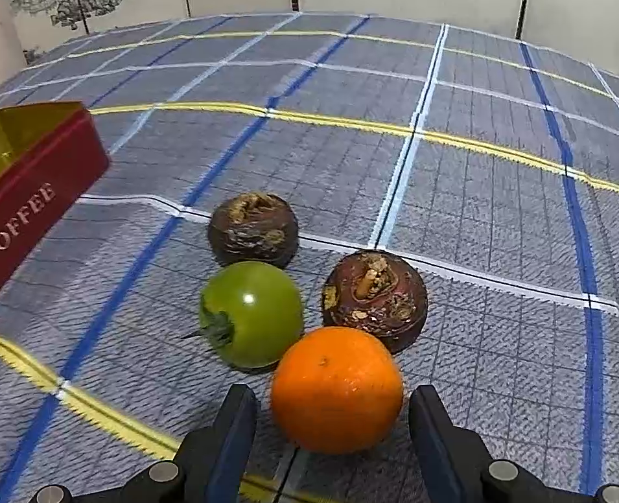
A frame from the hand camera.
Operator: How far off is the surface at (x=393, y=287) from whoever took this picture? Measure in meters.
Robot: 0.136
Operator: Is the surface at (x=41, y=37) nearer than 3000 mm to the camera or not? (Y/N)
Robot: Y
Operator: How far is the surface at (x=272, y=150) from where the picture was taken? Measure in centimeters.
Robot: 24.1
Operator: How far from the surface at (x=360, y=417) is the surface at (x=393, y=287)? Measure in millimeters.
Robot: 51
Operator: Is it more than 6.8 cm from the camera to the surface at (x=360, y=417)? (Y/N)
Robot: Y
